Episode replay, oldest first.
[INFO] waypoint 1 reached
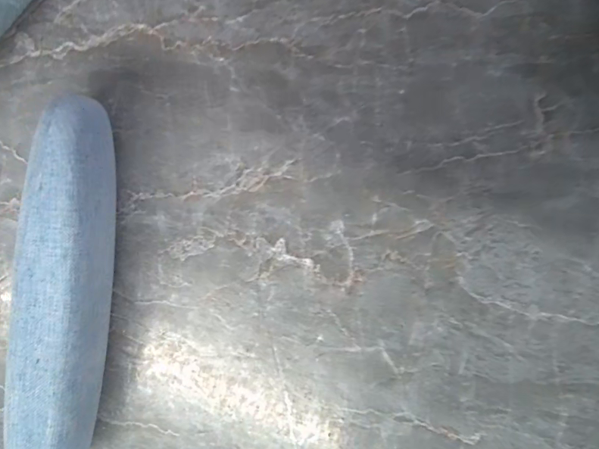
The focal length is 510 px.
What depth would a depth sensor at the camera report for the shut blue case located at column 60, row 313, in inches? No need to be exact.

6 inches

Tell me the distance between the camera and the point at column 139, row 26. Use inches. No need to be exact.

8 inches

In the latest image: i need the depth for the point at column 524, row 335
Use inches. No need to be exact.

9 inches

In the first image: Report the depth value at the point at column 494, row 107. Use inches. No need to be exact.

9 inches

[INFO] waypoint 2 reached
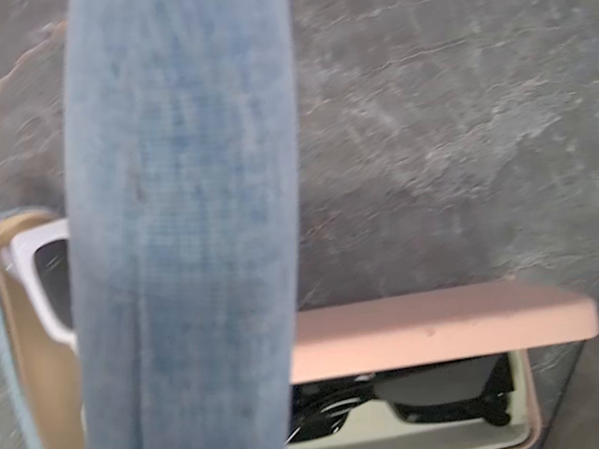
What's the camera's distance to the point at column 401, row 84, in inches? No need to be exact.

13 inches

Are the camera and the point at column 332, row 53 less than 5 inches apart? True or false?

false

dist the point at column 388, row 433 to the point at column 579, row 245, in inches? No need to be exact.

6 inches

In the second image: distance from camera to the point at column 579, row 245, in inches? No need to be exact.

13 inches

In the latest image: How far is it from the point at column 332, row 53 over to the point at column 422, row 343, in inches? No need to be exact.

7 inches

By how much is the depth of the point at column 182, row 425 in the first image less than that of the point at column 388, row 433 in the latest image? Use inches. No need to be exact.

3 inches

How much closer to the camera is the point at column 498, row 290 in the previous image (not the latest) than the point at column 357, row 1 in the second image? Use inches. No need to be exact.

4 inches

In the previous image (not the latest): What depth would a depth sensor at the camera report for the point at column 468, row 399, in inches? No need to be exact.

9 inches

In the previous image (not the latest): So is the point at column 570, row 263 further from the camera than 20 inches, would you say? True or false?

false

